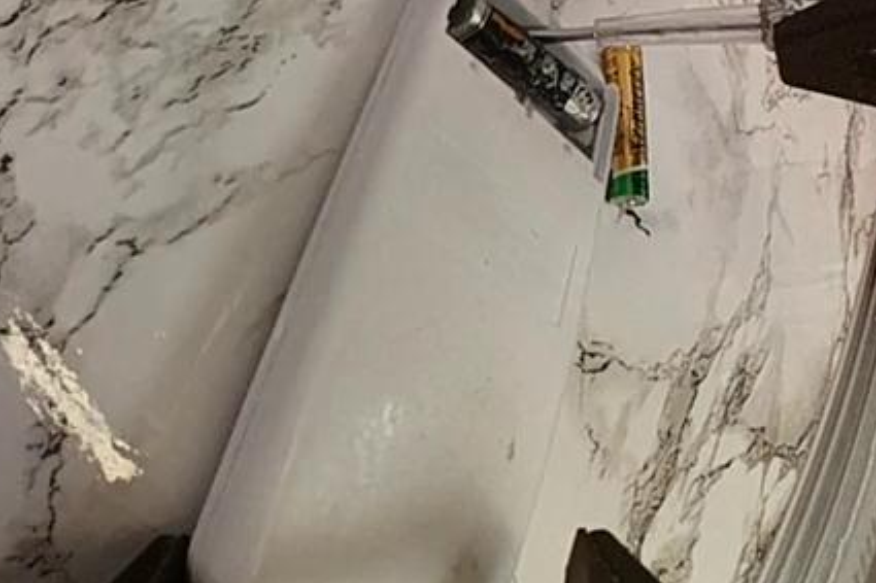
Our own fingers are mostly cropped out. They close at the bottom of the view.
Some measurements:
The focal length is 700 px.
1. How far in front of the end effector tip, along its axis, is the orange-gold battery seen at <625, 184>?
87 mm.
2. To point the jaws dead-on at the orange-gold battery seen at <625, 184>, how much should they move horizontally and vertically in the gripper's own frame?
Right 59 mm, up 27 mm.
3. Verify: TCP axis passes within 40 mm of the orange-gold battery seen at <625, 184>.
No.
